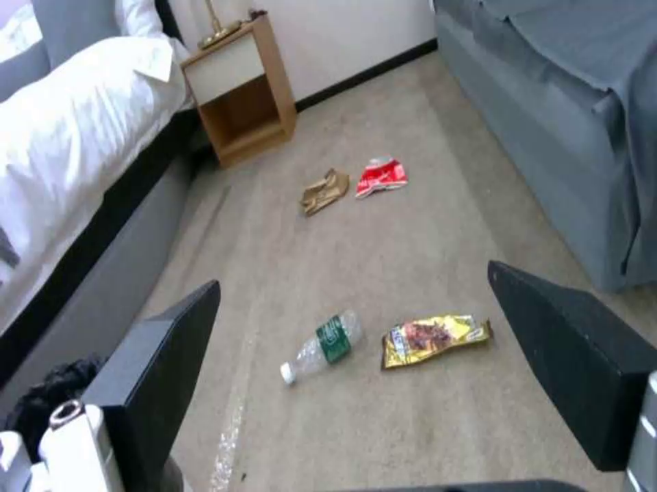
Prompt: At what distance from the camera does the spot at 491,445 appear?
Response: 49.9 cm

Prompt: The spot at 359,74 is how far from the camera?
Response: 188.4 cm

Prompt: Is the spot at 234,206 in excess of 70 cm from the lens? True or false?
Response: True

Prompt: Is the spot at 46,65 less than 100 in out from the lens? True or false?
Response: True

